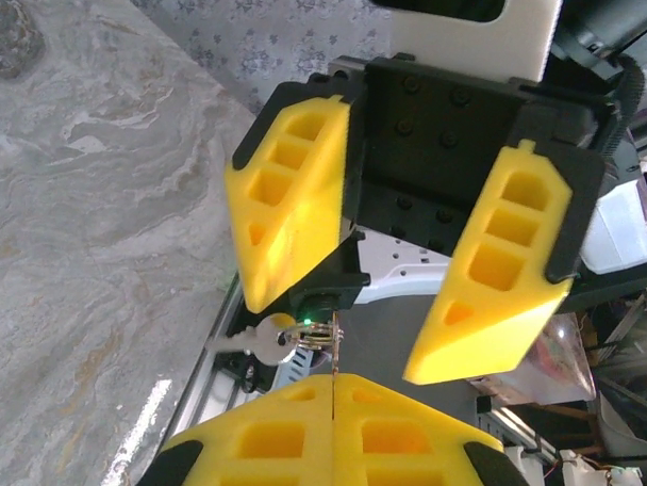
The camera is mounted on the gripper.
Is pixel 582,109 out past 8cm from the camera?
Yes
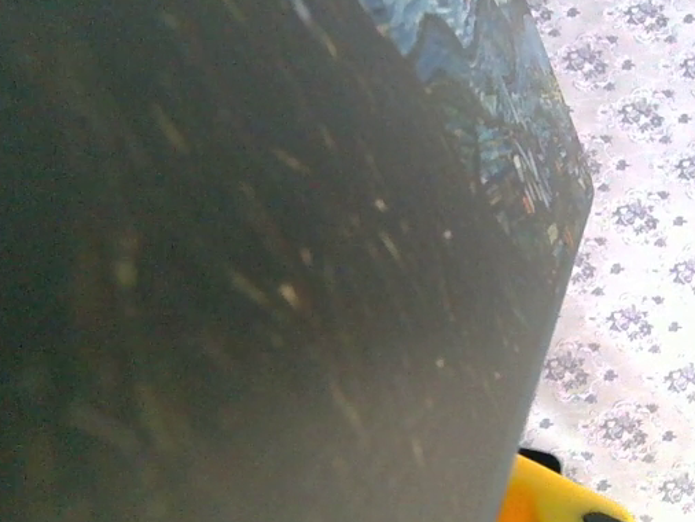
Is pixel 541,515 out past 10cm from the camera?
No
